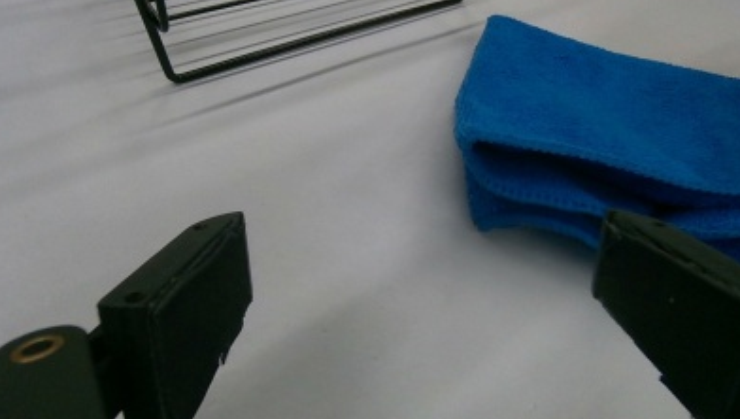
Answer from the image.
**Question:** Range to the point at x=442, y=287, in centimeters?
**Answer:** Approx. 15.4 centimeters

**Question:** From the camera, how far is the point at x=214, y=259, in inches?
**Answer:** Approx. 3.2 inches

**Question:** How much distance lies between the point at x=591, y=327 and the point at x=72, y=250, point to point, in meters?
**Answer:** Approx. 0.191 meters

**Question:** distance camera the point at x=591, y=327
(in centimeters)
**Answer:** Approx. 14.9 centimeters

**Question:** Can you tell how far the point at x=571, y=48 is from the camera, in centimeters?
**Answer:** Approx. 23.0 centimeters

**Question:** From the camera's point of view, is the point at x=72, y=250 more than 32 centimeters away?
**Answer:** No

